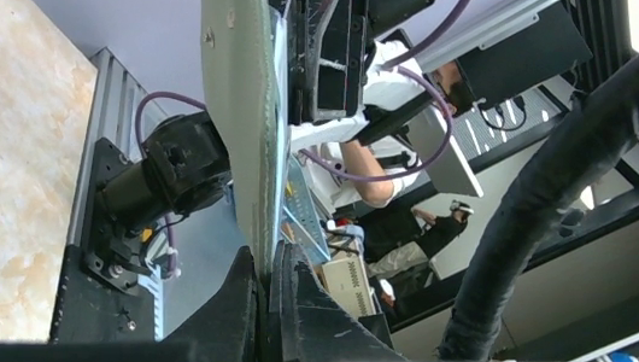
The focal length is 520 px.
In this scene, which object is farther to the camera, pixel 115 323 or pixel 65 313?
pixel 115 323

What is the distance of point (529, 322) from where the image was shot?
421.5 cm

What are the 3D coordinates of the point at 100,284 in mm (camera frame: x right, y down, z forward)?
(-202, 95, 462)

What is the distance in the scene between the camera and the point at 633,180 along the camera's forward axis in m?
4.415

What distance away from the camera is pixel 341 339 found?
8.7 cm

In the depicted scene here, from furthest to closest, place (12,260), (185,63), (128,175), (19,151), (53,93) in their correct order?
(185,63) > (53,93) > (128,175) > (19,151) > (12,260)

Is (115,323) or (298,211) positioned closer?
(115,323)

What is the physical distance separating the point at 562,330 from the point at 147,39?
4222mm

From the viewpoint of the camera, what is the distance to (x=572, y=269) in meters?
4.252

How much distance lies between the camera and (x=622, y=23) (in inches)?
149.89

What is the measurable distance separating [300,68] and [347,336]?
0.437 ft

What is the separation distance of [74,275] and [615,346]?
380.3 centimetres

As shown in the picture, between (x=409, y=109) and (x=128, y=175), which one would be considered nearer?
(x=128, y=175)

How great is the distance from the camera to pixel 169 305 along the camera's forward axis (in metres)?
0.555

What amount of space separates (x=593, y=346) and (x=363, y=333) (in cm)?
439.4

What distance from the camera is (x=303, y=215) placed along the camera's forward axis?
1.020 meters

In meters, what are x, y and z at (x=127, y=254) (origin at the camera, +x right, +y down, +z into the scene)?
(-0.190, 0.072, 0.497)

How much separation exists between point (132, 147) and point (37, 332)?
33.2 centimetres

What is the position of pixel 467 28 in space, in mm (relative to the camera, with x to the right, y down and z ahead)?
(235, -246, 864)

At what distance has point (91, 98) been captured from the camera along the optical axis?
630 millimetres

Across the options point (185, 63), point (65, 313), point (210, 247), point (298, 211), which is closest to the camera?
point (65, 313)

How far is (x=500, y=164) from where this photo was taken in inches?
178.85

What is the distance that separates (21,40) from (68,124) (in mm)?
107
